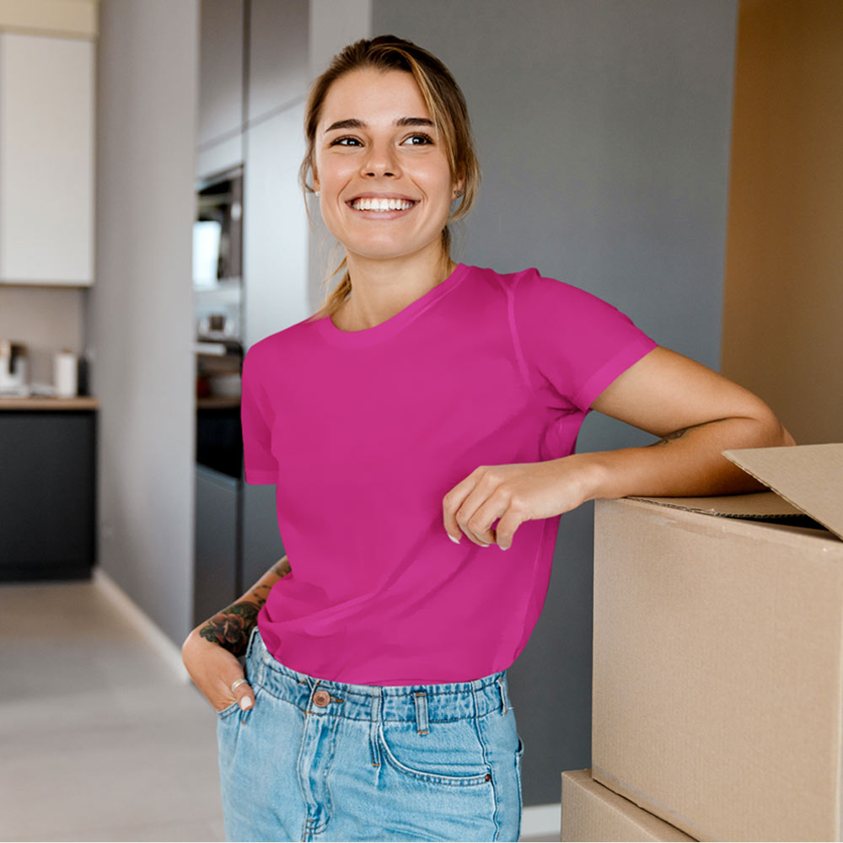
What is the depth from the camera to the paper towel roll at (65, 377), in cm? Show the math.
Edge pixels: (65, 351), (65, 398)
True span across the line of sight ~ 23.2 cm
Apparent span = 398 - 351 = 47 px
Focal length ~ 1050 px
Depth = focal length * true span / apparent span = 1050 * 23.2 / 47 = 518.3 cm
